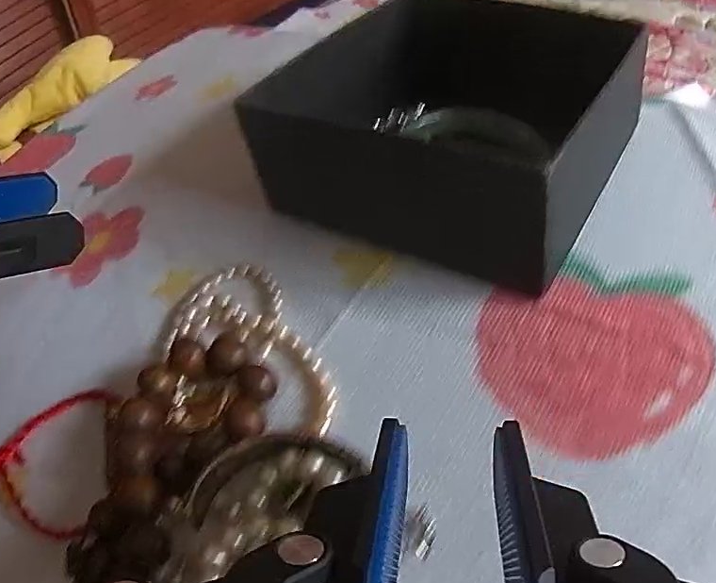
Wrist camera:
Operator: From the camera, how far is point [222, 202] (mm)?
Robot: Roughly 268 millimetres.
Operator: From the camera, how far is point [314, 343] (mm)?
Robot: Roughly 199 millimetres.
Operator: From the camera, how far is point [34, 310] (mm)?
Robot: Roughly 244 millimetres.
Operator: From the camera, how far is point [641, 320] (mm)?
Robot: Roughly 176 millimetres.
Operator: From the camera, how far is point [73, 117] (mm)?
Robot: Roughly 392 millimetres.
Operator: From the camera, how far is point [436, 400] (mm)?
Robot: Roughly 174 millimetres.
